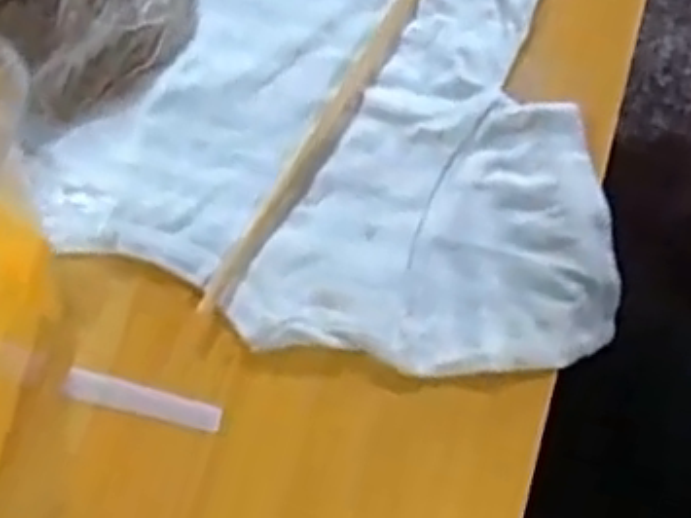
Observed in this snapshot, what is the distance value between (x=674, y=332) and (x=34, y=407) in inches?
13.39

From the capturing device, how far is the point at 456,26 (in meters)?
0.46

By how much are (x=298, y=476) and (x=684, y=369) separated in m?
0.27

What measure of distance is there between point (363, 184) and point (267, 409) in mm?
95

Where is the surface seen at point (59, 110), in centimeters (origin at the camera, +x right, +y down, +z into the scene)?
(-11.2, -5.8, 45.2)

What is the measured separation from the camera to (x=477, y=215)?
431 mm

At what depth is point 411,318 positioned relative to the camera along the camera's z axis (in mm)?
416

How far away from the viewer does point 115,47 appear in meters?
0.46

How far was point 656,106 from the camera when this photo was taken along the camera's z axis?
1.02 meters

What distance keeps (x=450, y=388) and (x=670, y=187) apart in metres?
0.52

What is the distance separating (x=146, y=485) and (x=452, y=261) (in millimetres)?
137

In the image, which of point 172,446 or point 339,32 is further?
point 339,32

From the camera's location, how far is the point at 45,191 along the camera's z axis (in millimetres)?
438

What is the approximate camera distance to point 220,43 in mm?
465

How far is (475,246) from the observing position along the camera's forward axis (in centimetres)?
42.7

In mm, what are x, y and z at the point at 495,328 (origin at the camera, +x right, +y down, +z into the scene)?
(55, 25, 417)

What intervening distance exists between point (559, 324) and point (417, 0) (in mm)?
149

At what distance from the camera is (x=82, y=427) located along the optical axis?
1.354 feet

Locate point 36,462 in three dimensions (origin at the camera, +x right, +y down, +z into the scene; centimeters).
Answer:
(-10.9, 7.2, 40.8)

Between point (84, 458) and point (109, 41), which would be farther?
point (109, 41)
